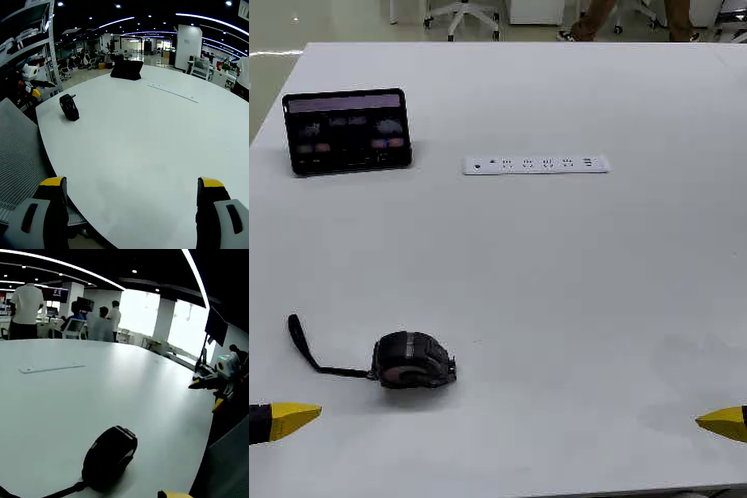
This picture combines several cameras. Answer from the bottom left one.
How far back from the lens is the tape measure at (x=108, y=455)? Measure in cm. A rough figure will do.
20 centimeters
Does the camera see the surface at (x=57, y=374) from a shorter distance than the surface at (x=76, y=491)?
no
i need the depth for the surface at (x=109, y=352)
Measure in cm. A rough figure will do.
120 centimeters
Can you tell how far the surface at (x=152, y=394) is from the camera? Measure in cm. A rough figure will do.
67 centimeters
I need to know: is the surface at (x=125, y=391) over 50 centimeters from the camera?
yes
